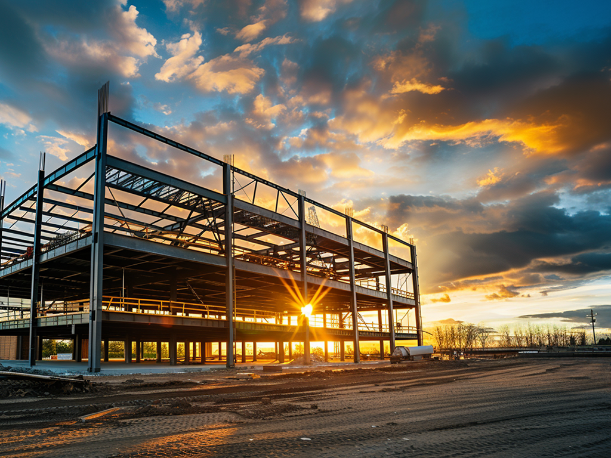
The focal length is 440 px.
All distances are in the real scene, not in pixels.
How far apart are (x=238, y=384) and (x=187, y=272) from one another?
2042cm

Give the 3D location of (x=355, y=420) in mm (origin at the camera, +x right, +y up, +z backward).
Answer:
(1055, -4043, -9199)

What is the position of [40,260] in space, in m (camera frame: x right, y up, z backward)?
(-20.99, -2.55, -35.19)

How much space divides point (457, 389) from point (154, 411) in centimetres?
1082

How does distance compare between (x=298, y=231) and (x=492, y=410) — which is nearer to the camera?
(x=492, y=410)

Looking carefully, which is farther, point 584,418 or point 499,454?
point 584,418

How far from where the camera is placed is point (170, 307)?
33.7 m

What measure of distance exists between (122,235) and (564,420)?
26929mm

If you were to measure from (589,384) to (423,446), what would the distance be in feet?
44.6

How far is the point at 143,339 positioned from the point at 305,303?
1851 centimetres

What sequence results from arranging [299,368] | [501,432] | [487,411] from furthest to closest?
[299,368] > [487,411] > [501,432]

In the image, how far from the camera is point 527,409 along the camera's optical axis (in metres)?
10.4

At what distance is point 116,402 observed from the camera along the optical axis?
40.5 feet

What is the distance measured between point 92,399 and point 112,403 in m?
1.46

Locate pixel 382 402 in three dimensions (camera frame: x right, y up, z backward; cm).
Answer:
(216, -488, -1223)

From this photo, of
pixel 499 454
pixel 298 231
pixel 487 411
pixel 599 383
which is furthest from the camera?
pixel 298 231

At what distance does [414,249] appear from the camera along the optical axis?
67.8 metres

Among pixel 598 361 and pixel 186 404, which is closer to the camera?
pixel 186 404

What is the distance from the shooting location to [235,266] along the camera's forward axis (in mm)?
36130

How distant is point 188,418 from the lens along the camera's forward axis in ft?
31.4

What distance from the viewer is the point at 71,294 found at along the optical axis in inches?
2092

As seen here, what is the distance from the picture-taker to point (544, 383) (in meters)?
17.2

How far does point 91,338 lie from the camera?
27306mm
